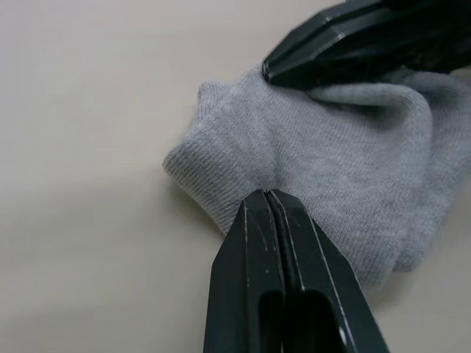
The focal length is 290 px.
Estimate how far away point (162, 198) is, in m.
0.106
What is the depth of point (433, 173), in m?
0.098
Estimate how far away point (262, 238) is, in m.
0.067
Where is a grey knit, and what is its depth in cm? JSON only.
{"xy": [373, 156], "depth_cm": 10.6}
